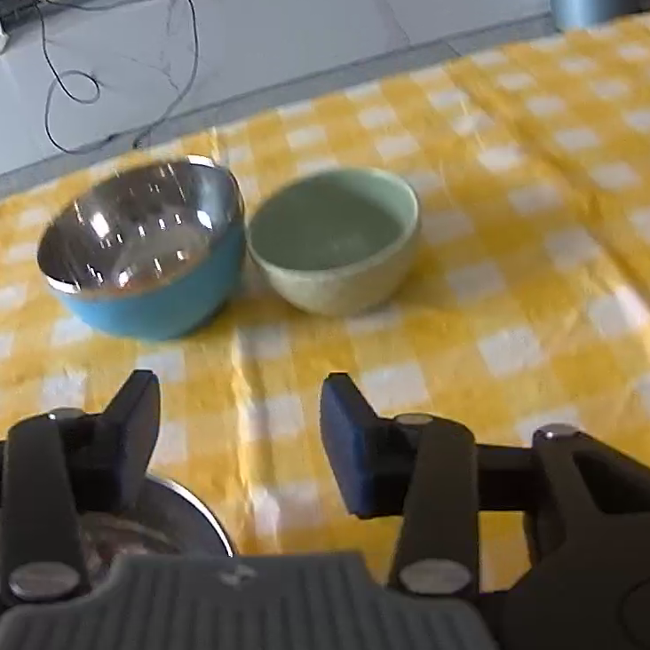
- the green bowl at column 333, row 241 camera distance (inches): 15.4
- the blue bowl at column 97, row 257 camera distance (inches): 15.9
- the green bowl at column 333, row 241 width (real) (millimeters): 91
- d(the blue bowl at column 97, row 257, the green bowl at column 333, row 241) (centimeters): 14.3
